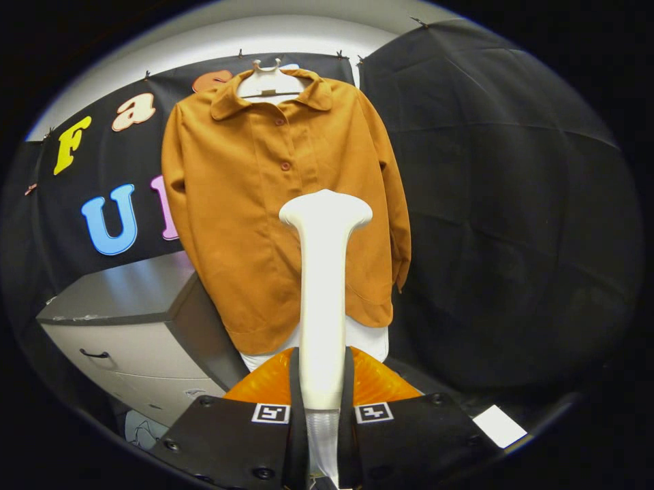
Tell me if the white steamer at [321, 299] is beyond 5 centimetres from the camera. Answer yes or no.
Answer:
yes
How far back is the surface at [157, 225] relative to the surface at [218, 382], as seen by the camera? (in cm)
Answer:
around 46.8 centimetres
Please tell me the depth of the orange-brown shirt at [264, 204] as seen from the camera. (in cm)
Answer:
around 37.1 centimetres
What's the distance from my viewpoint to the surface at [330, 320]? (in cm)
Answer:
around 12.3 centimetres
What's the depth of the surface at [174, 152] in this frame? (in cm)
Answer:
around 30.8 centimetres
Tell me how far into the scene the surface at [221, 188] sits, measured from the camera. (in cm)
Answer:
around 34.2 centimetres
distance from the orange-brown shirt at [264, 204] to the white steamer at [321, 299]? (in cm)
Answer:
around 28.8 centimetres
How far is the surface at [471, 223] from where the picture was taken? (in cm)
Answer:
around 60.3 centimetres
